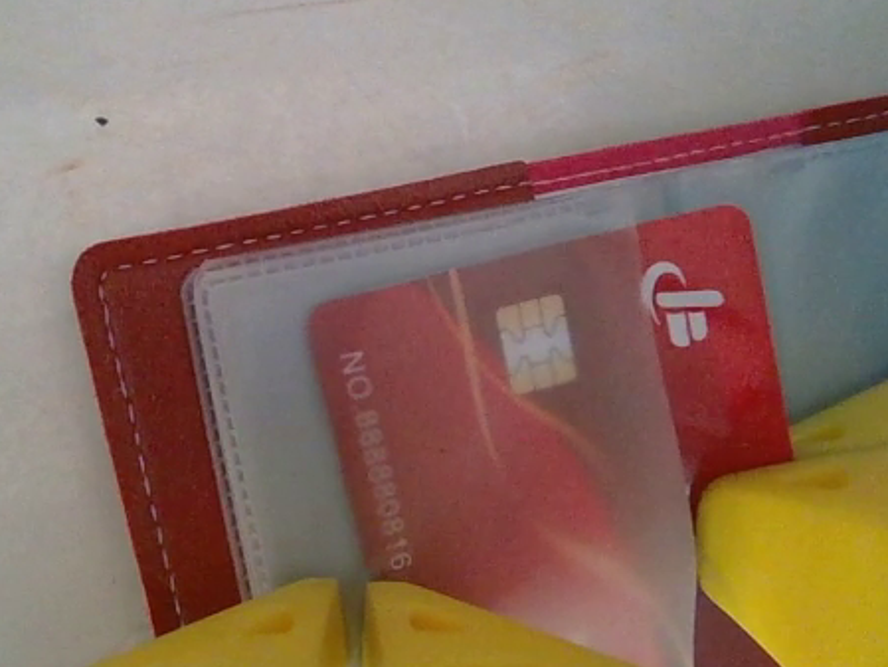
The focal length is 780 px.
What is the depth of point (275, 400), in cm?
9.4
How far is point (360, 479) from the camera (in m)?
0.094
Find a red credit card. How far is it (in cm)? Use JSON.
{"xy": [493, 390], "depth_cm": 9.5}
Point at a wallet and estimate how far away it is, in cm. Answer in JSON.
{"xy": [849, 190], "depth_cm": 11.3}
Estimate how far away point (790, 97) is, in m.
0.112
